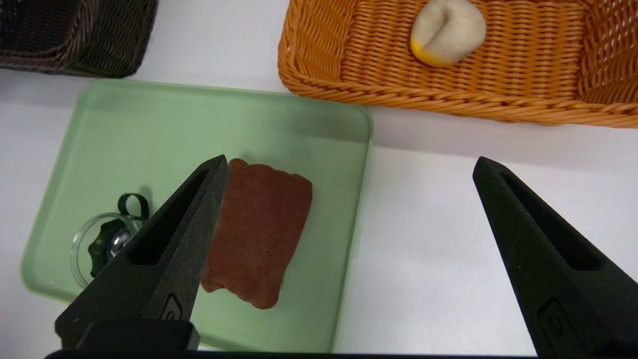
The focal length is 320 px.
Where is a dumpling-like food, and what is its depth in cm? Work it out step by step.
Pixel: (447, 30)
Opposite edges: (410, 33), (485, 33)
Apparent size = 485 - 410 = 75 px
Real size: about 6.6 cm
Distance = focal length * real size / apparent size = 320 * 6.6 / 75 = 28.2 cm
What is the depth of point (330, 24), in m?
0.32
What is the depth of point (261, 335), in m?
0.31
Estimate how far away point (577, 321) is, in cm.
6.6
